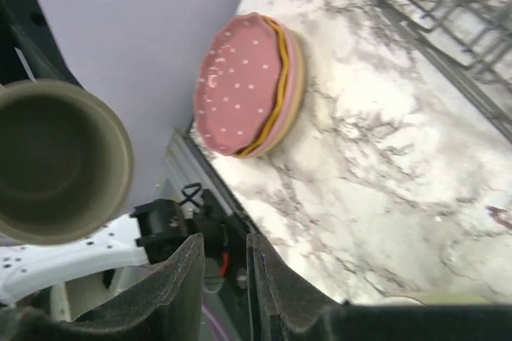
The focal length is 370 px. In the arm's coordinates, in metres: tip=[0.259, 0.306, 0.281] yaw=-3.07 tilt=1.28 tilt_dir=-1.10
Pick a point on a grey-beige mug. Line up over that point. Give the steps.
Grey-beige mug: pixel (44, 161)
Going straight down, the gripper lands at: (493, 254)
Error right in the picture ≈ -0.068 m
Error up in the picture ≈ 0.040 m
Picture right, in the arm's axes = (cos(yaw), sin(yaw)) = (cos(-3.07), sin(-3.07)) = (-0.997, -0.072)
Picture up, in the arm's axes = (-sin(yaw), cos(yaw)) = (0.072, -0.997)
Move = error right × picture right + error up × picture up = -0.068 × (-0.997, -0.072) + 0.040 × (0.072, -0.997) = (0.071, -0.035) m
Goal = tip + move = (0.259, 0.306) + (0.071, -0.035) = (0.330, 0.271) m
Distance to move = √(0.071² + (-0.035)²) = 0.079 m
Lined up already (within 0.02 m)? 0.079 ≥ 0.02, so no
